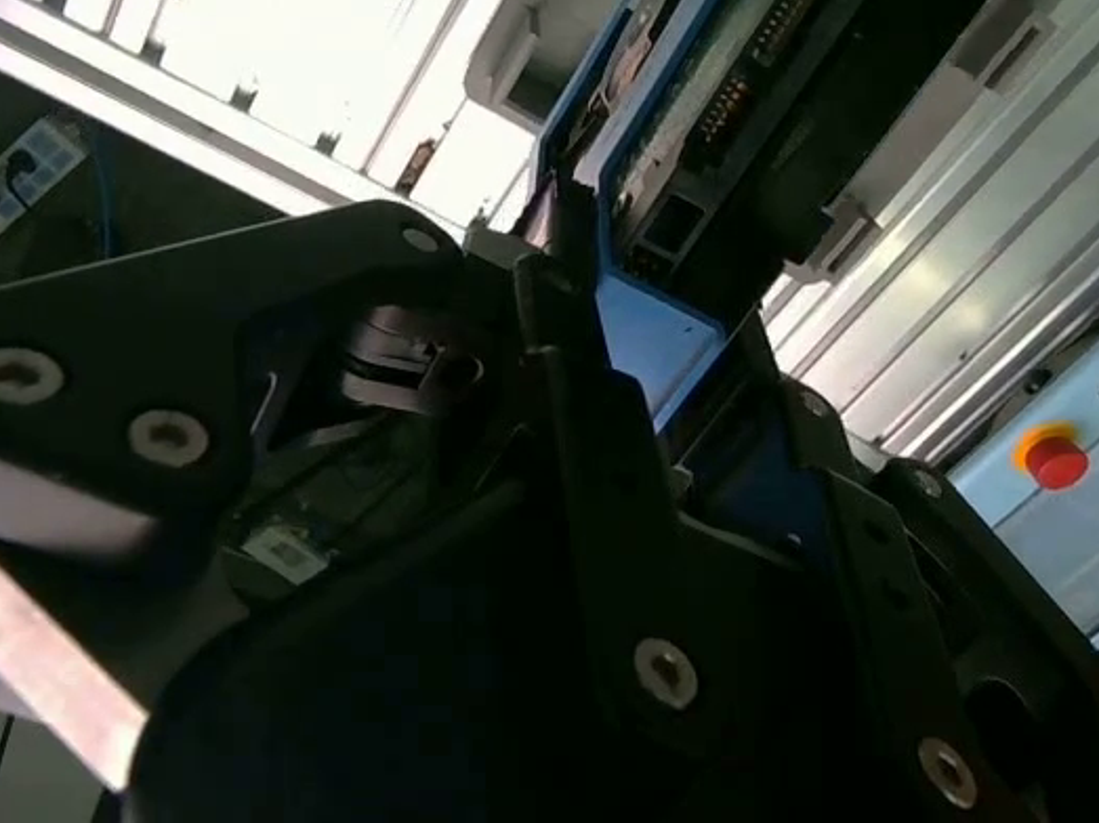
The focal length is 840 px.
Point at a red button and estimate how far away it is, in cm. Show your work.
Position in the image: (1055, 460)
Edge pixels: (1035, 442), (1074, 481)
Size in the image = √((1074 - 1035)² + (481 - 442)²) = 55 px
Actual size ≈ 2.9 cm
Distance from the camera = focal length × actual size / size in the image = 840 × 2.9 / 55 = 44.3 cm
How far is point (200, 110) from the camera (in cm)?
36.7
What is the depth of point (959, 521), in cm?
11.6
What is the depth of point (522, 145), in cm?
38.9
